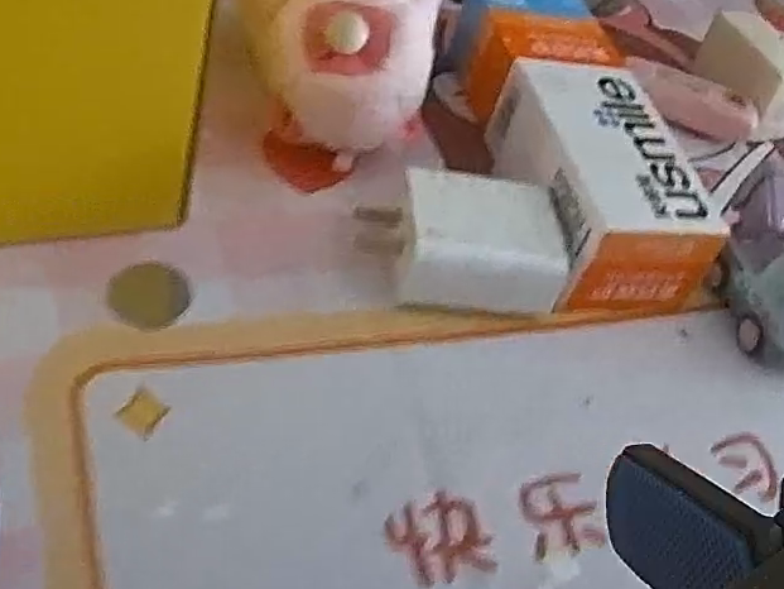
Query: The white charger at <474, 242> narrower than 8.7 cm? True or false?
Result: True.
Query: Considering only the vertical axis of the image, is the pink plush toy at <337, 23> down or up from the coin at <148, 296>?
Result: Up.
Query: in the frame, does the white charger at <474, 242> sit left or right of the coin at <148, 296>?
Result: Right.
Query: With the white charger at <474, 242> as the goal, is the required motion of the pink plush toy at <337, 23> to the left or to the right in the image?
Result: Right.
